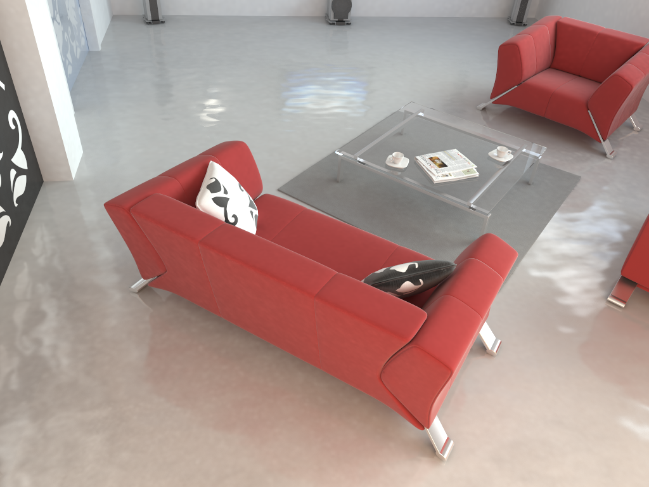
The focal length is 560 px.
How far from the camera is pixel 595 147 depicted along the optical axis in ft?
15.9

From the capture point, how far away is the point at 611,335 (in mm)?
3140

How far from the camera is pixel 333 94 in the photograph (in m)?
5.39

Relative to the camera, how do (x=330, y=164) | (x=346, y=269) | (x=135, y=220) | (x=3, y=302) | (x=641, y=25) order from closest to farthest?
1. (x=135, y=220)
2. (x=346, y=269)
3. (x=3, y=302)
4. (x=330, y=164)
5. (x=641, y=25)

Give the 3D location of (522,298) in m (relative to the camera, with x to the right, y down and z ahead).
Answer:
(1.17, 0.33, 3.33)

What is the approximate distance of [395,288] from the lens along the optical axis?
2373mm

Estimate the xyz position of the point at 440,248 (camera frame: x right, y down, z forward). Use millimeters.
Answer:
(754, 31, 3642)

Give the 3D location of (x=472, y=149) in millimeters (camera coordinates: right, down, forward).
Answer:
(1081, -688, 4106)

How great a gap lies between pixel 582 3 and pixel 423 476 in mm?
6242

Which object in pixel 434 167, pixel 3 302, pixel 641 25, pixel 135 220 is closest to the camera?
pixel 135 220

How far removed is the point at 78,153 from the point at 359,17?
174 inches

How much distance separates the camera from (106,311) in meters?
3.07

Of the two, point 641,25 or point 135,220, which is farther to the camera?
point 641,25

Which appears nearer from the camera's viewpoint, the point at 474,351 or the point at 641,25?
the point at 474,351

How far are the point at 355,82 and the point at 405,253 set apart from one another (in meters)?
3.17

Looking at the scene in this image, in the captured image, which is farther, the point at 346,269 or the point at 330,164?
the point at 330,164

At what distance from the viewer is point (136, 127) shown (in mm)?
4690

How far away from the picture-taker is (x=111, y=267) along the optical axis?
3.34 metres

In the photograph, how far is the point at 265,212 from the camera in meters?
3.19

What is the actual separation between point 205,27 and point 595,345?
18.2 feet

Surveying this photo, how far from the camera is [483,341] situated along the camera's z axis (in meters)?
2.96

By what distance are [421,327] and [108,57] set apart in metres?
5.01

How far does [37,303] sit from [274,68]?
11.9 ft
